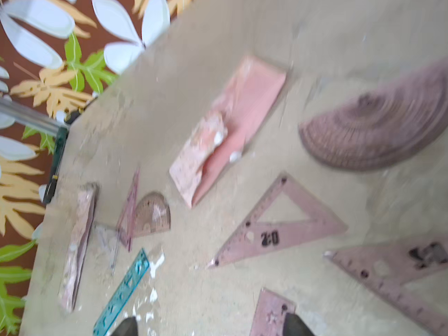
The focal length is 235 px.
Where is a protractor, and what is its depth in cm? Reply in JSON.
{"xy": [382, 121], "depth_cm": 16.5}
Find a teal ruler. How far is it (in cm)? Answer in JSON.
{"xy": [126, 292], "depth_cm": 32.5}
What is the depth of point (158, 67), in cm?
41.6
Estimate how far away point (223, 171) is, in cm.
25.4
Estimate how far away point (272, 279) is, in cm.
19.1
